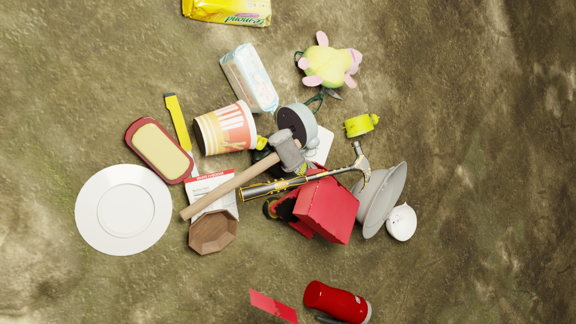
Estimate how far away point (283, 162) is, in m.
1.05
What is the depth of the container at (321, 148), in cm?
116.6
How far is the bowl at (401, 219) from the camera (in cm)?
133.4
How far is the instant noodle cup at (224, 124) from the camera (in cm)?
99.5
